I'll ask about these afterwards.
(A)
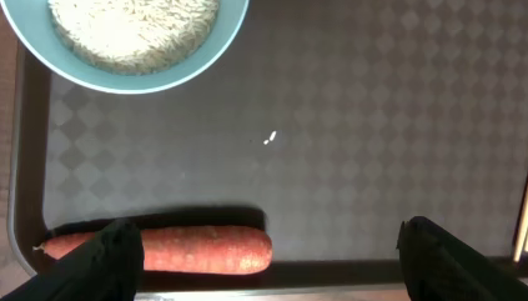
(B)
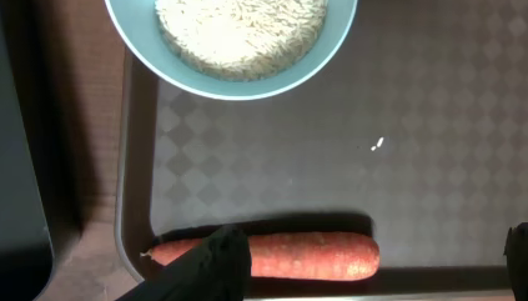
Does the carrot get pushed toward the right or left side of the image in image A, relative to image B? Left.
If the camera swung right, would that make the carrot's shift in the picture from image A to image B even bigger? No.
